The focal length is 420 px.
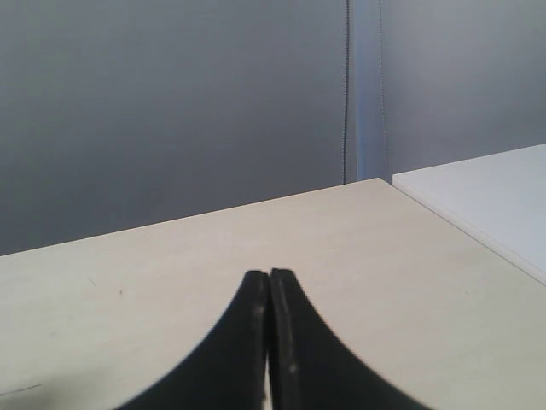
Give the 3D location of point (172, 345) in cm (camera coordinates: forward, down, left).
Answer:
(42.4, 15.8, 10.0)

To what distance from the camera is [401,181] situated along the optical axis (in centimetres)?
72.0

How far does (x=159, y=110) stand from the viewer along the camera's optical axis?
85.3 centimetres

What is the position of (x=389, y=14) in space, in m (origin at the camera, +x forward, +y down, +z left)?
(0.808, -0.330, -0.223)

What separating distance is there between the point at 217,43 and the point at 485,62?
530 millimetres

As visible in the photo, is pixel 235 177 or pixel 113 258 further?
pixel 235 177

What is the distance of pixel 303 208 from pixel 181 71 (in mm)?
381

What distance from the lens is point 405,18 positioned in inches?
31.87

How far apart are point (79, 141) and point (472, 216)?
0.731 meters

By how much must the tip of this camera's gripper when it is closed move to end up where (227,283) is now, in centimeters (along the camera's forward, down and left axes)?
(39.2, 8.5, 5.4)

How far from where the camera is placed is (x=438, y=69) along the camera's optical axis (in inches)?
33.30

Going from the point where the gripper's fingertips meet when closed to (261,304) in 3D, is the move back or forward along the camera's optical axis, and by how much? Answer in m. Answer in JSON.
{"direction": "back", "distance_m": 0.026}

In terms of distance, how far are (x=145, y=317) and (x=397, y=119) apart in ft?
2.142

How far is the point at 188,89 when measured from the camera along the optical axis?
84.4 centimetres

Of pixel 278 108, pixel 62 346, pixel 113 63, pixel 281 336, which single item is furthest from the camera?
pixel 278 108

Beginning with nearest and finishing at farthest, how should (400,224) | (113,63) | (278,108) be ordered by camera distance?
(400,224) < (113,63) < (278,108)

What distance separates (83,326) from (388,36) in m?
0.718

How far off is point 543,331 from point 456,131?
0.592m

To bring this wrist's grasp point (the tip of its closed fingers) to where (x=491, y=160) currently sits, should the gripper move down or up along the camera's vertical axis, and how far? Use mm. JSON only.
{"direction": "up", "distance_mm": 80}

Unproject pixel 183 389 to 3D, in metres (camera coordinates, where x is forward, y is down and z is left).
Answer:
(0.063, 0.030, 0.013)

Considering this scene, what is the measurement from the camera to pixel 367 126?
3.023ft

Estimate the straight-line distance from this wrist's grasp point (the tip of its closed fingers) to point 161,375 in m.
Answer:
0.322

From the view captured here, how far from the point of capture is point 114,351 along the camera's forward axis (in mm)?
425

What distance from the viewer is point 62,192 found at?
89.5 cm

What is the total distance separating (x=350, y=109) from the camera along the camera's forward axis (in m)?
0.902

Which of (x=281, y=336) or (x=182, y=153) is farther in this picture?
(x=182, y=153)

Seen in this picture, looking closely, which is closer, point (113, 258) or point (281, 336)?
point (281, 336)
